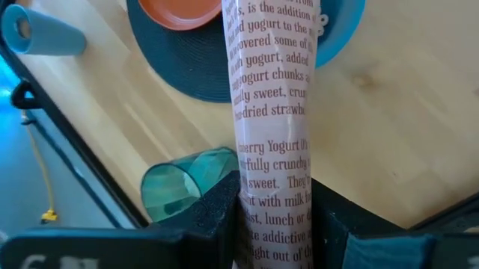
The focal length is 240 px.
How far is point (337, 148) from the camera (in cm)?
36.7
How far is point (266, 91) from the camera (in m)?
0.073
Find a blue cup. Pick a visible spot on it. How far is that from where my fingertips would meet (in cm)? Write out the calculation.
Where the fingertips would meet: at (264, 179), depth: about 11.0 cm
Blue cup: at (52, 38), depth: about 43.4 cm
Forward = object depth - fingertip depth = 43.4 - 11.0 = 32.4 cm
Right of the fingertips: about -35.2 cm
Down from the fingertips: about -19.8 cm
Straight-line distance = sqrt(forward^2 + right^2 + down^2) = sqrt(32.4^2 + (-35.2)^2 + (-19.8)^2) = 51.8 cm
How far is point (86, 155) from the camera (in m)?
0.534
